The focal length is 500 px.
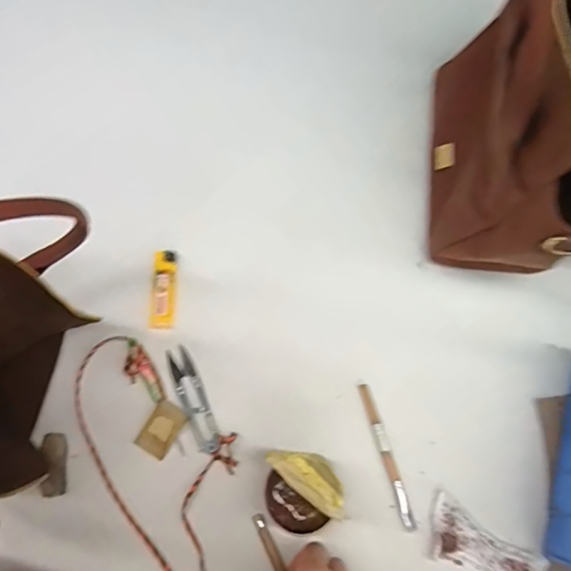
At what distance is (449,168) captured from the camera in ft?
1.740

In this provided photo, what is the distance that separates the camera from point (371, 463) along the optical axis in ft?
1.471

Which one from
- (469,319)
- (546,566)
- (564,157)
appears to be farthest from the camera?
(469,319)

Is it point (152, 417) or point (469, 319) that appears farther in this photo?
point (469, 319)

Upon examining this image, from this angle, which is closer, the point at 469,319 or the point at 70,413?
the point at 70,413

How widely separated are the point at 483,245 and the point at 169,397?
1.030 ft

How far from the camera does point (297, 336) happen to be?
0.510 metres

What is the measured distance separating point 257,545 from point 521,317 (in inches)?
13.30

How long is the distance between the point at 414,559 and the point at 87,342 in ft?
1.146

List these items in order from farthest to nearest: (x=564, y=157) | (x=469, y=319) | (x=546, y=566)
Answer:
(x=469, y=319) → (x=546, y=566) → (x=564, y=157)

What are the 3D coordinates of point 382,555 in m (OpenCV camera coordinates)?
(0.083, 0.230, 0.428)

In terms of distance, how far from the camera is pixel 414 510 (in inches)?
17.31

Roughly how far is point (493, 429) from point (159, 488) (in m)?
0.309

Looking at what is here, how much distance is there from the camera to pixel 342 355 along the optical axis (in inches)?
19.69

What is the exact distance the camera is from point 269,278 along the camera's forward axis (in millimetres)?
533

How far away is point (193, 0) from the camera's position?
0.749 m

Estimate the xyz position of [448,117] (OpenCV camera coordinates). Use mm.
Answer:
(178, -183, 548)

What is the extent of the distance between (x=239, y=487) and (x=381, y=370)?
0.567 ft

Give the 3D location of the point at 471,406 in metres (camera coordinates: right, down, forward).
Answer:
(0.179, 0.116, 0.481)

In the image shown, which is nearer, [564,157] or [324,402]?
[564,157]

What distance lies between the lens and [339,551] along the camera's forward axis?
0.433 metres

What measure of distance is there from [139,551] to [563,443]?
38.2 centimetres

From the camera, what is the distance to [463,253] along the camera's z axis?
1.536ft
